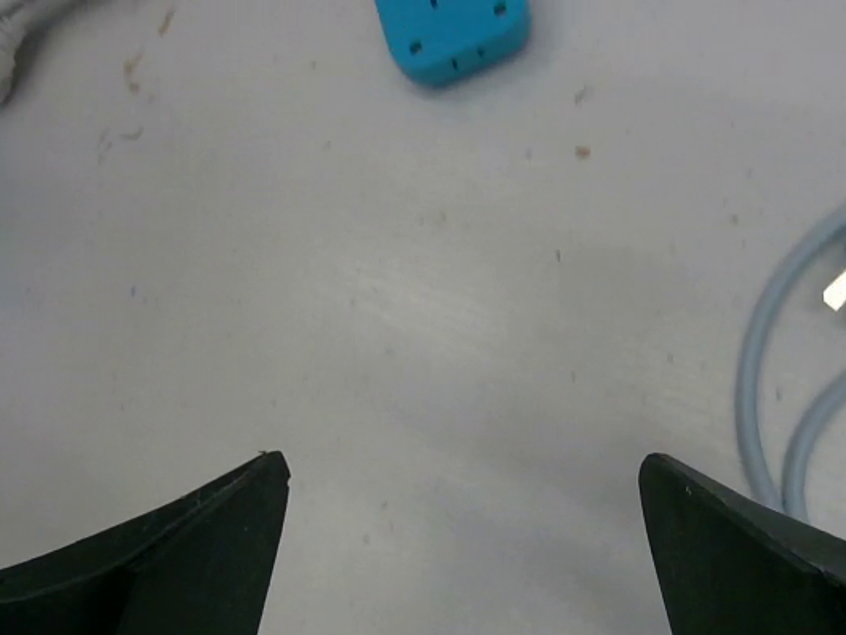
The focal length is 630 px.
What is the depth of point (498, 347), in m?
0.281
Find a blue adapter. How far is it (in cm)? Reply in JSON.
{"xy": [453, 32], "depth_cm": 27.1}
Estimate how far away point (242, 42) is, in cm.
33.4
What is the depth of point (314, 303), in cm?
30.9
